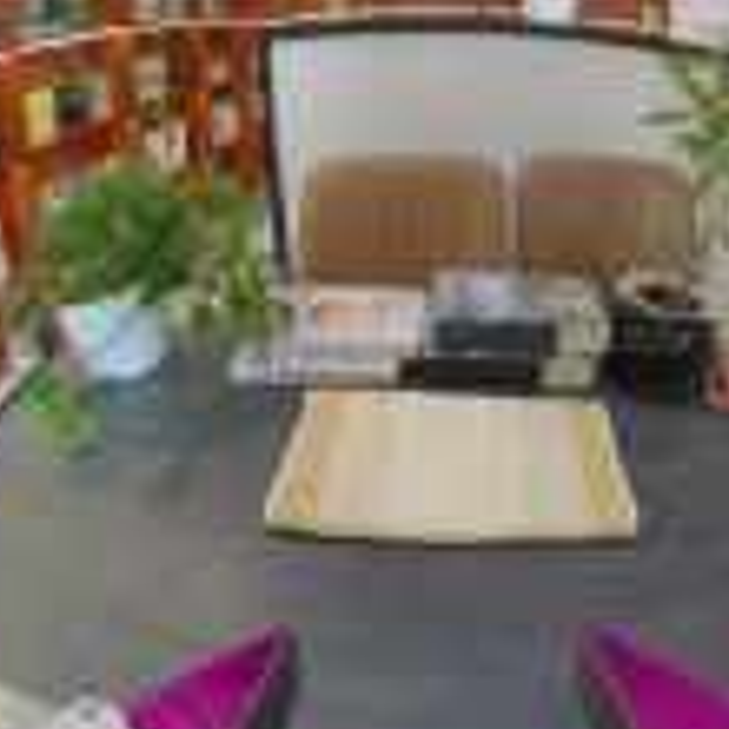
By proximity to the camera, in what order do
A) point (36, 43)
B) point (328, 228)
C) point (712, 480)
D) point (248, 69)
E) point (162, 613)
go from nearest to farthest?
point (162, 613) < point (712, 480) < point (328, 228) < point (36, 43) < point (248, 69)

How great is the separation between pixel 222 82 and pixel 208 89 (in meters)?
0.313

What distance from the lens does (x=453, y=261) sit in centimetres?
115.1

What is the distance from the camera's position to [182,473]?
0.589 metres

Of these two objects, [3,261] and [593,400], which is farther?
[3,261]

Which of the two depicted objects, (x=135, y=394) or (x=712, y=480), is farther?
(x=135, y=394)

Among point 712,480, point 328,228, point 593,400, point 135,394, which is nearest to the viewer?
point 712,480

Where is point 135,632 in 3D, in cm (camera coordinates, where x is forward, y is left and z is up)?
(42.3, 19.8, -21.9)

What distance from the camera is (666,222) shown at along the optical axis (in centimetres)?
112.7

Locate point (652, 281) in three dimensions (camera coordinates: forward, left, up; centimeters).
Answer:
(66.6, -36.0, 11.1)

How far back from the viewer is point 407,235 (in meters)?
1.151

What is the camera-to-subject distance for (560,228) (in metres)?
1.161

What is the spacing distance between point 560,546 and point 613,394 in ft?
0.829

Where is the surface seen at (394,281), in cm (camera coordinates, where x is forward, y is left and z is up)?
(118.8, -5.9, 17.2)

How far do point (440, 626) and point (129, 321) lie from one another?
0.531 metres

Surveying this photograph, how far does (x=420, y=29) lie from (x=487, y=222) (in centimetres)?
72.2

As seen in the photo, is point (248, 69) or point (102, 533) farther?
point (248, 69)

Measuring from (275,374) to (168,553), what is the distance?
278mm

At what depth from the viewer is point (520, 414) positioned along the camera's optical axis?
24.11 inches

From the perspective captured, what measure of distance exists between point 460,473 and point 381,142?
1280 mm

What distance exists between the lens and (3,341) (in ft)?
6.633

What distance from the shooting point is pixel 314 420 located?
632 mm

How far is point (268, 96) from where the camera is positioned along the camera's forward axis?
156.3 centimetres
